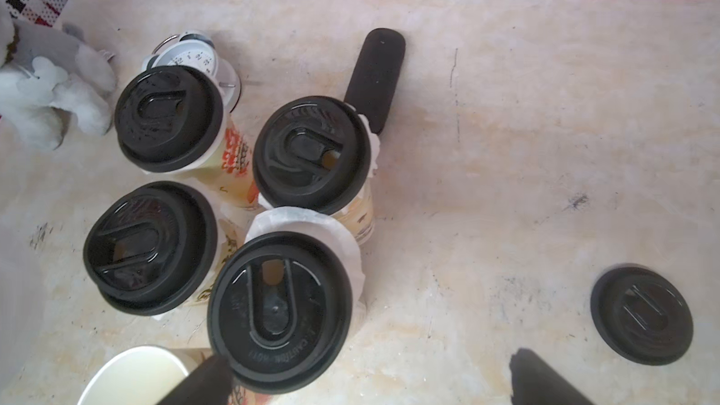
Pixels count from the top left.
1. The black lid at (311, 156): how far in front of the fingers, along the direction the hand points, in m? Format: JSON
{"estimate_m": 0.144}
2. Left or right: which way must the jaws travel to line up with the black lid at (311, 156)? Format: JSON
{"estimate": "left"}
